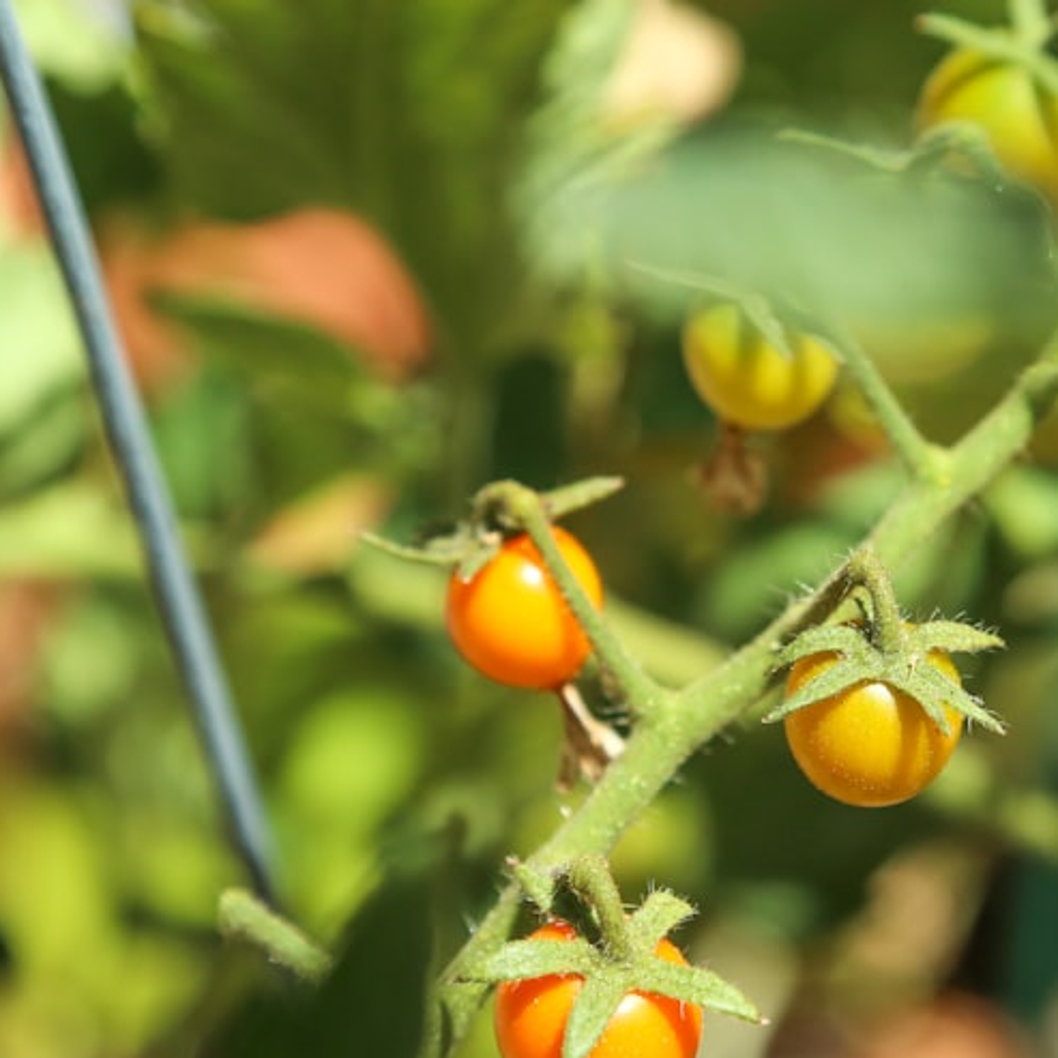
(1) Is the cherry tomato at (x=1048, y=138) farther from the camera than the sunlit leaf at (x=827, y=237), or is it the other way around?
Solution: The cherry tomato.
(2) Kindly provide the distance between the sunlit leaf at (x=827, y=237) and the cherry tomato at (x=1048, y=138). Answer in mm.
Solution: 43 millimetres.
